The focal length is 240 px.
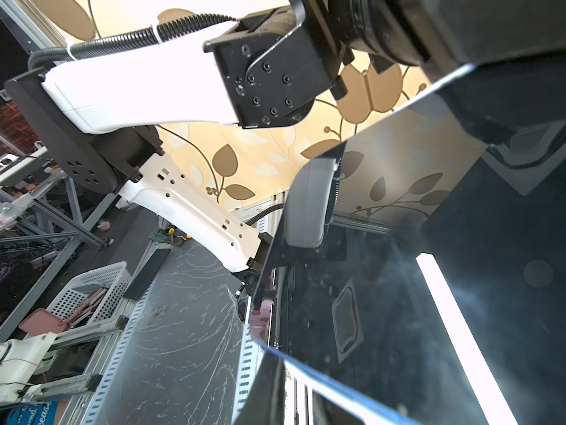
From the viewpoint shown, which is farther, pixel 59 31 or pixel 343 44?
pixel 59 31

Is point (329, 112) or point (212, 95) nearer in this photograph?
point (212, 95)

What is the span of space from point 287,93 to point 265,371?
0.14m

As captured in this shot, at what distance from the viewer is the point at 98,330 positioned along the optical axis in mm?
684

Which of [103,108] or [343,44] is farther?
[103,108]

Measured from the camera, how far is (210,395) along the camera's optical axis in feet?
1.45

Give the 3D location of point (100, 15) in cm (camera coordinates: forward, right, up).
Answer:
(47.0, -34.6, 35.1)

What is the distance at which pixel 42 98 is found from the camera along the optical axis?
0.22 meters

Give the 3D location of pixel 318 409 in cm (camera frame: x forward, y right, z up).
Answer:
(6.1, 0.9, -4.7)

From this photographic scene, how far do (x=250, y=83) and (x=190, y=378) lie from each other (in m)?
0.53

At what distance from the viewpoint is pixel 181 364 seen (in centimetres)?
51.0

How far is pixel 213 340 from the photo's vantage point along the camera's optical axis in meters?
0.51

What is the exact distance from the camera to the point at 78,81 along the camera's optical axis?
202mm

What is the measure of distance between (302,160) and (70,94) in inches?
19.91

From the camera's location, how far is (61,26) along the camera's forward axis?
486 mm

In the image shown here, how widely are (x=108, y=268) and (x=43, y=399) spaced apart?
1.526 ft

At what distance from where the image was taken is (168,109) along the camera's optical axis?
19.2cm

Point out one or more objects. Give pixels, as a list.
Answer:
- screen (428, 312)
